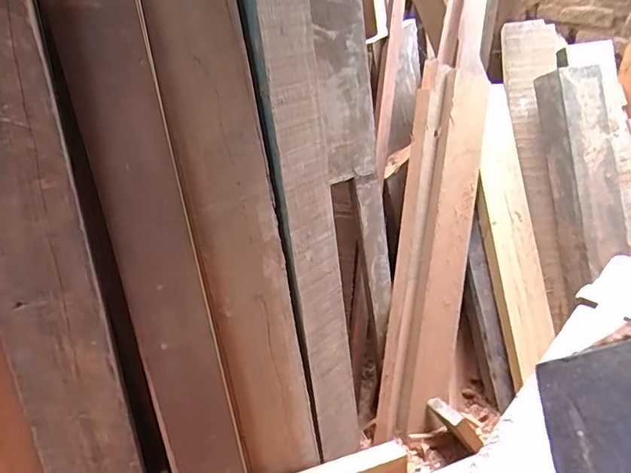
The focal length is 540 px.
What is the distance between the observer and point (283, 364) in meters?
0.907

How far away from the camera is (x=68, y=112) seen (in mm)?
654

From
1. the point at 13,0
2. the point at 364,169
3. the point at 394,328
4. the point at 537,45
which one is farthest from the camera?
the point at 537,45

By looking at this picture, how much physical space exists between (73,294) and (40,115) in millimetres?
227

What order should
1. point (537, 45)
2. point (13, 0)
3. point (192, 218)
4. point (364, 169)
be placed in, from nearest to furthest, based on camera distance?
point (13, 0) → point (192, 218) → point (364, 169) → point (537, 45)

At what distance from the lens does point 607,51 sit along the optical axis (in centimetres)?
130.2

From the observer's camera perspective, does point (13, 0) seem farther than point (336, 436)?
No

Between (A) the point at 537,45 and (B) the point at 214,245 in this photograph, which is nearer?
(B) the point at 214,245

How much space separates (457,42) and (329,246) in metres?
0.628

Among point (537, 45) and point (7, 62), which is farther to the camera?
point (537, 45)

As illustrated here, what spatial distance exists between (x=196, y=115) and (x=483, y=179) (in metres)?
0.698

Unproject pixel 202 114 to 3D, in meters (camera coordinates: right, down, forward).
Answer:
(-0.156, -0.168, 0.751)

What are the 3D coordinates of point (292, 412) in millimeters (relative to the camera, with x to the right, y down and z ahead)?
(-40, 306, 945)

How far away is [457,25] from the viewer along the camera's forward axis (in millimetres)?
1245

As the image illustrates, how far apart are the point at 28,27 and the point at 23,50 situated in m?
0.025

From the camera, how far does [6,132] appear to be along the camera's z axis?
611 mm

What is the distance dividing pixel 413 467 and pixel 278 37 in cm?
85.0

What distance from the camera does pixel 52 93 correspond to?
632 millimetres

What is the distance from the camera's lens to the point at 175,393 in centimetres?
83.2

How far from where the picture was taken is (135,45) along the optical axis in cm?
67.5

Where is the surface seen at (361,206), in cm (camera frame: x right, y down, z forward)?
(8.7, -5.7, 103.4)

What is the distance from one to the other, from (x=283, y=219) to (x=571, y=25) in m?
1.162

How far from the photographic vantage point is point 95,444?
790 millimetres
